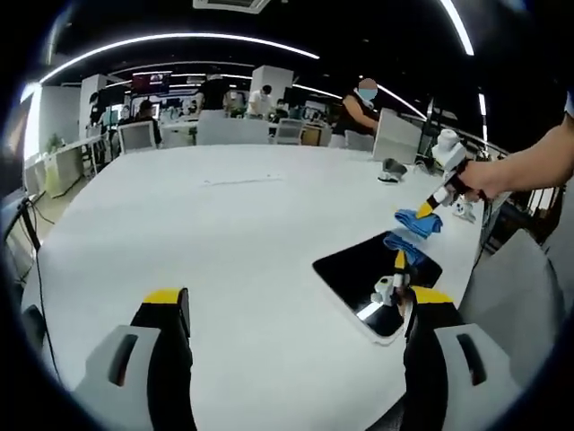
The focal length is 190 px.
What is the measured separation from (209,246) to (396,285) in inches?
12.06

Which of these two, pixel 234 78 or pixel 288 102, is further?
pixel 234 78

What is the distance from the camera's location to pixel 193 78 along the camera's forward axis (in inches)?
176.04

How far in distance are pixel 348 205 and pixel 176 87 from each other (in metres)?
7.070

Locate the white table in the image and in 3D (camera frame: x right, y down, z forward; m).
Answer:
(224, 233), at (-0.125, 0.034, 0.324)

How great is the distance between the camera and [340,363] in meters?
0.151

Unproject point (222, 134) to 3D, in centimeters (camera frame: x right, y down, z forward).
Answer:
(-45.5, -51.0, 106.8)

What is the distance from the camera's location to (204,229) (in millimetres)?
325

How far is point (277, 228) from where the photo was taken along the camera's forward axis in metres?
0.362

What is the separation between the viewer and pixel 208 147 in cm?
97.9

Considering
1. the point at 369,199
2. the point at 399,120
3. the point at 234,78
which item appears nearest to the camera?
the point at 369,199

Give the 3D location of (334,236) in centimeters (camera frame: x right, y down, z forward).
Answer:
(7.6, 4.2, 36.0)

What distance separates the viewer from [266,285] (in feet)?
0.784

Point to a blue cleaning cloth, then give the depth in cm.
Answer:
[418, 222], 34.4 cm

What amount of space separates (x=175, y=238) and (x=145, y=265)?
7.9 cm

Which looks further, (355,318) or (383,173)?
(383,173)

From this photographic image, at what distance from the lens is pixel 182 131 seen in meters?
2.368

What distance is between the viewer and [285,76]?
539.3 cm

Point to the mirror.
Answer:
[372, 274]

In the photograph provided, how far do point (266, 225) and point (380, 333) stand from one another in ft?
0.893
